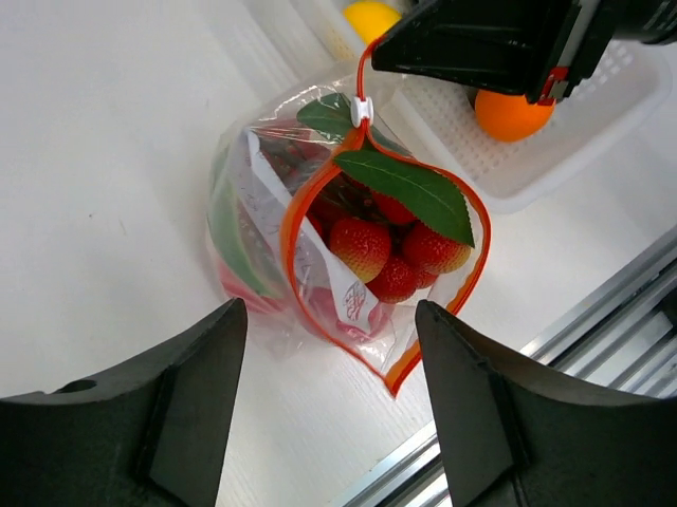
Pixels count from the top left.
Ignoring sideways offset, the food at x=506, y=116 is ahead of the fingertips along the gripper's pointing direction by 29.6 cm.
Measured from the fingertips, the lemon at x=370, y=18 is 35.8 cm away.
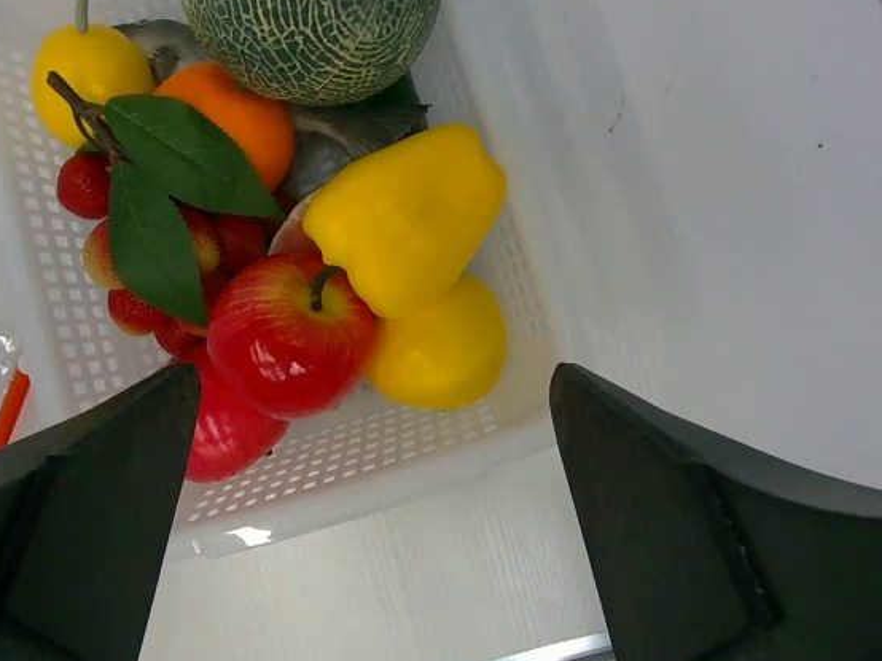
Ignoring sideways offset, the yellow pepper is ahead of the fingertips along the gripper's pointing direction by 11.5 cm.
Measured from the fingertips, the red fruit at x=293, y=332 is 13.6 cm away.
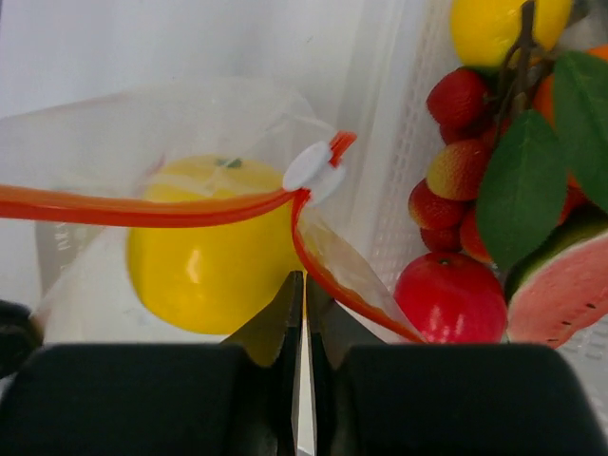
Ignoring sideways offset, the lemon at x=484, y=26 is ahead of the fingertips along the gripper's pointing direction by 14.1 cm.
Measured from the fingertips, the watermelon slice is 18.7 cm away.
